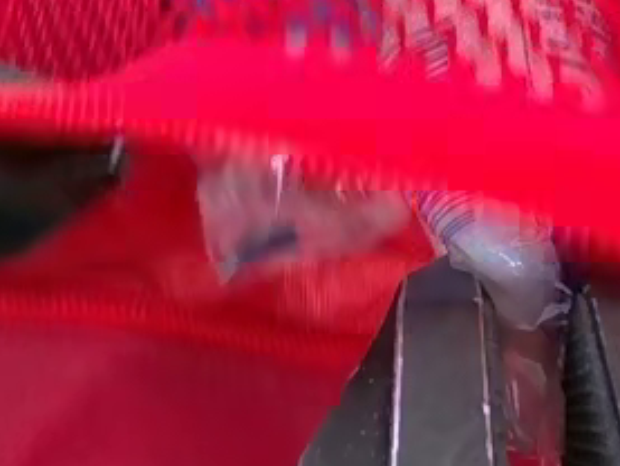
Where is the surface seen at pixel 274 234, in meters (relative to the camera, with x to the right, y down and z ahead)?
(-0.004, 0.000, 0.107)

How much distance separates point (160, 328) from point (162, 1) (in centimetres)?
5.0

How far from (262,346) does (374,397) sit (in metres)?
0.053

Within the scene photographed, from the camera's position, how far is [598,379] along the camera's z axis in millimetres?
67

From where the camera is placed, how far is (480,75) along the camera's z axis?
0.095 m

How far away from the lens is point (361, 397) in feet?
0.230

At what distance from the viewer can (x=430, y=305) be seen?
0.075 metres

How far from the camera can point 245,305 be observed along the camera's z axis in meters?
0.122

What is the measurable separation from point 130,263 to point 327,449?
73 mm

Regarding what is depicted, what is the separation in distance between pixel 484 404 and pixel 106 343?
8.5cm

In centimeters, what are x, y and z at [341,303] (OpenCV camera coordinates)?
(0.4, 0.9, 11.1)

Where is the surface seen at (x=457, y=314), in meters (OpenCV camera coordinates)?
(0.013, 0.007, 0.074)

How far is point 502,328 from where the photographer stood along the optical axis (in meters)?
0.079

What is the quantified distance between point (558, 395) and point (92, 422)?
0.081m

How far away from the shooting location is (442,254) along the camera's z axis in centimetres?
8.6

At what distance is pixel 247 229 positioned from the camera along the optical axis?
4.27 inches

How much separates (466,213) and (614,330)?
0.059ft

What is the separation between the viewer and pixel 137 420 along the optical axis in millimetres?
133
